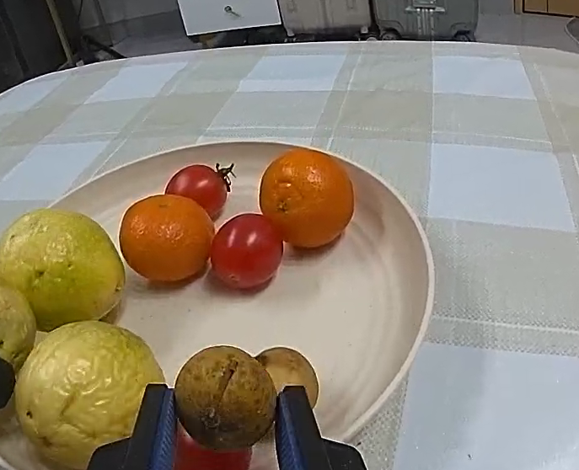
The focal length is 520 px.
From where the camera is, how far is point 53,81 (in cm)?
51.1

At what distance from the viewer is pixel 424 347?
0.188 metres

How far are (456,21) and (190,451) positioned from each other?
171.6 cm

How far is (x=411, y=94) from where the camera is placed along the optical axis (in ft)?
1.163

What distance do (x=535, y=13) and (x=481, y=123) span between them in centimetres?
213.9

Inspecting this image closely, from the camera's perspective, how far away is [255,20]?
5.671ft

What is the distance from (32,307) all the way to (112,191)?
0.110m

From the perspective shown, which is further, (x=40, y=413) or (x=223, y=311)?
(x=223, y=311)

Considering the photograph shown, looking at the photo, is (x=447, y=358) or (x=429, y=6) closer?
(x=447, y=358)

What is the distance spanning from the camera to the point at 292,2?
1.652m

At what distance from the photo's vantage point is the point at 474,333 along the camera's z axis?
190mm

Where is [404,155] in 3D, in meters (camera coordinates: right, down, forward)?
(0.067, -0.046, 0.293)

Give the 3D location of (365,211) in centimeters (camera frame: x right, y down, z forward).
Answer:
(3.4, -1.1, 23.3)

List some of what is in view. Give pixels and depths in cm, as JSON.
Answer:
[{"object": "dull brown scuffed fruit", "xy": [226, 399], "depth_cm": 10.9}]

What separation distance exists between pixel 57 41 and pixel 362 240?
236.3cm

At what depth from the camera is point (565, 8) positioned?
1916 millimetres

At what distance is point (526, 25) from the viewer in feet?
6.035

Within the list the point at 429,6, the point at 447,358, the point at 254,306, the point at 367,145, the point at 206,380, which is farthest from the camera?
the point at 429,6
